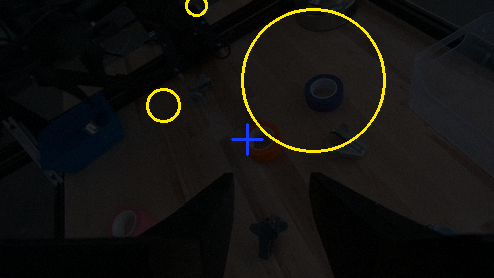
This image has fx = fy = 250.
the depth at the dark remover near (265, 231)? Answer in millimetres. 308 mm
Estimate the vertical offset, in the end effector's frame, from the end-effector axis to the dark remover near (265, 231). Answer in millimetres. 158 mm down
